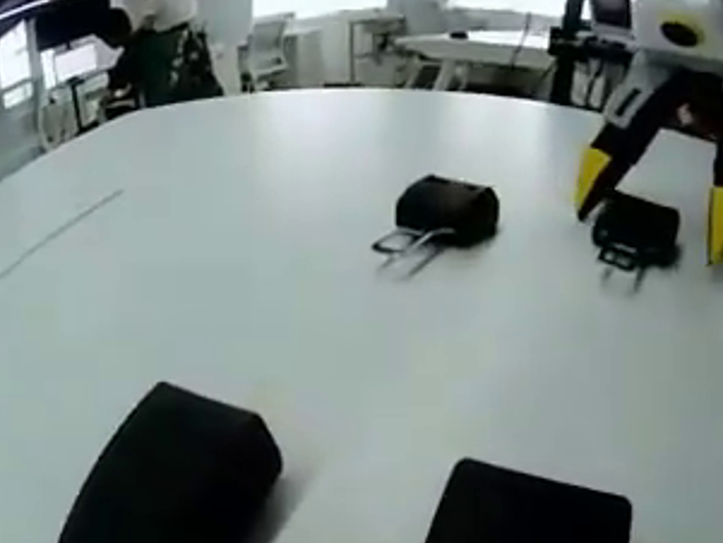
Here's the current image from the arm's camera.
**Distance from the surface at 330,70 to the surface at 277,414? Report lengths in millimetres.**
approx. 4257 millimetres

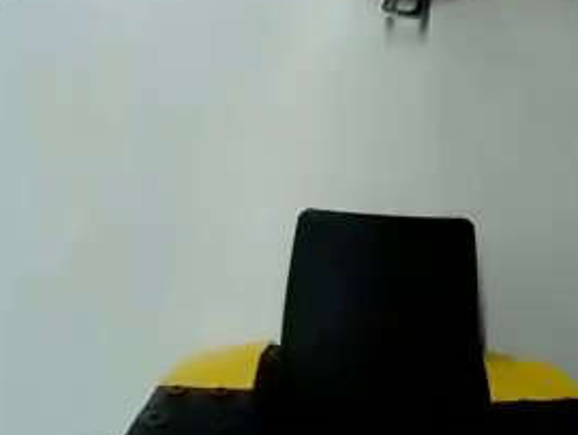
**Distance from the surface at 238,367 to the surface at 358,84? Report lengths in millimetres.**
approx. 136 millimetres

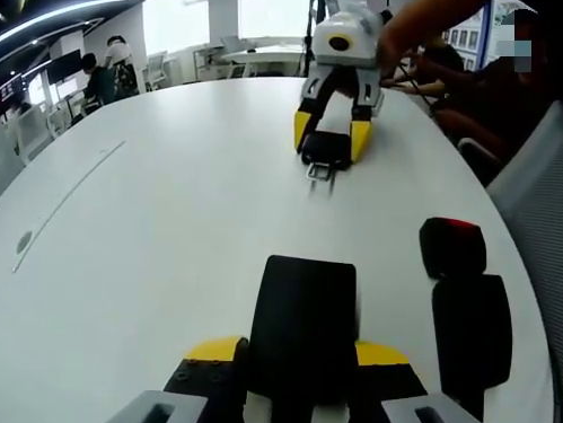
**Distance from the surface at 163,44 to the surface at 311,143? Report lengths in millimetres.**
approx. 4473 millimetres

